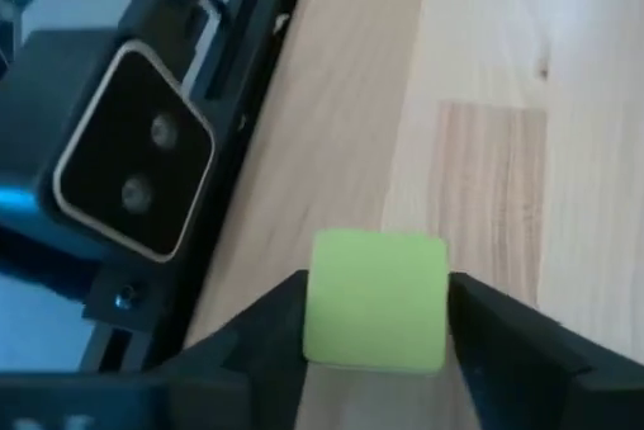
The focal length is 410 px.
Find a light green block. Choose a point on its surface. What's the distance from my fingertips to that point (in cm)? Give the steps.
Where the fingertips would meet: at (383, 296), depth ≈ 10.9 cm
Light green block: at (379, 272), depth ≈ 8.5 cm
Ahead = object depth - fingertip depth = 8.5 - 10.9 = -2.4 cm
Right of the fingertips ≈ -0.3 cm
Down from the fingertips ≈ -0.9 cm
Total distance = sqrt(ahead^2 + right^2 + down^2) = sqrt((-2.4)^2 + (-0.3)^2 + (-0.9)^2) = 2.6 cm
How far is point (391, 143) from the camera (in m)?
0.134
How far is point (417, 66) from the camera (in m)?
0.144
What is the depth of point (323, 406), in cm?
10.6
